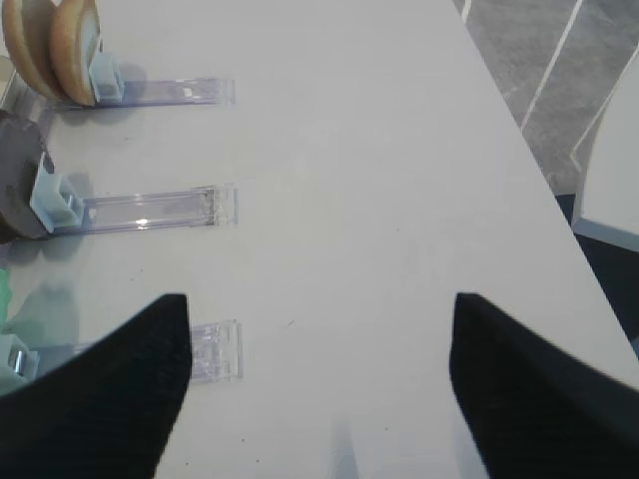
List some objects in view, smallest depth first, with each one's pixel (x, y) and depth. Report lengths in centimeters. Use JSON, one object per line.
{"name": "green plastic object", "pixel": [6, 294], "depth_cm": 31.2}
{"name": "clear plastic rail", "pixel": [217, 349], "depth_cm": 32.7}
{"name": "dark brown round disc", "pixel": [22, 145], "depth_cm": 33.6}
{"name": "clear plastic rail", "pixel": [216, 206], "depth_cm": 40.0}
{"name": "clear plastic rail", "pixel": [209, 90], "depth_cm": 48.7}

